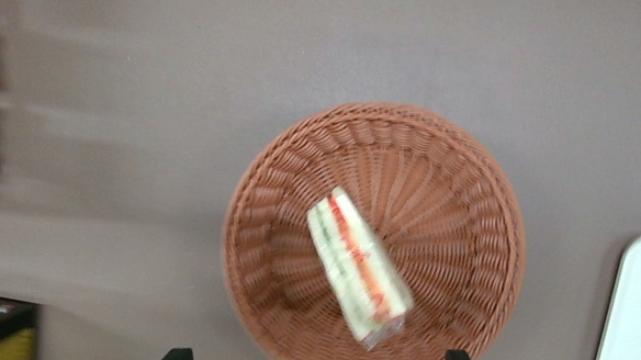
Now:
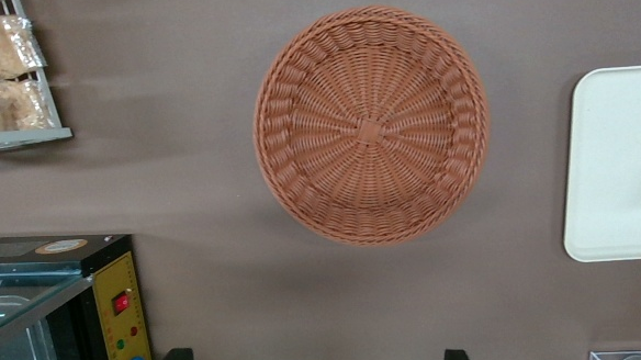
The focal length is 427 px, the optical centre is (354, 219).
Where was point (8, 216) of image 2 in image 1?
out of view
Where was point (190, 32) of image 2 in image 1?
[178, 80]
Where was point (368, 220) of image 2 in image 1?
[345, 357]
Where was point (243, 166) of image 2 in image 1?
[204, 252]
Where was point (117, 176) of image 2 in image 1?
[42, 229]
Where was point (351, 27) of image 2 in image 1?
[377, 125]
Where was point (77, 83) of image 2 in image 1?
[20, 107]
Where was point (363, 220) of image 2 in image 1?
[340, 356]
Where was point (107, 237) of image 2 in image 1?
[5, 306]
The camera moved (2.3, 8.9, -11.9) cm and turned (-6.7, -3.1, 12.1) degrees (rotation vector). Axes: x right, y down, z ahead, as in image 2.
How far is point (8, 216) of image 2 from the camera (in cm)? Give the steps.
Same point in image 1: out of view, so can't triangulate
Depth ≈ 64.2 cm
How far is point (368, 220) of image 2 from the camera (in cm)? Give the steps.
Same point in image 1: (345, 357)
Lens distortion: small
Corrected for the turn = (345, 357) rotated by (6.7, 3.1, -12.1) degrees = (391, 301)
Shift in y = 301 − 220 = 81 px
Pixels from centre = 301 − 219 = 82 px
Depth = (focal length × move down − pixels from centre × move ahead) / shift = (427 × 8.9 − 82 × (-11.9)) / 81 = (3800.3 − (-975.8)) / 81 = 4776.1 / 81 = 59.0 cm
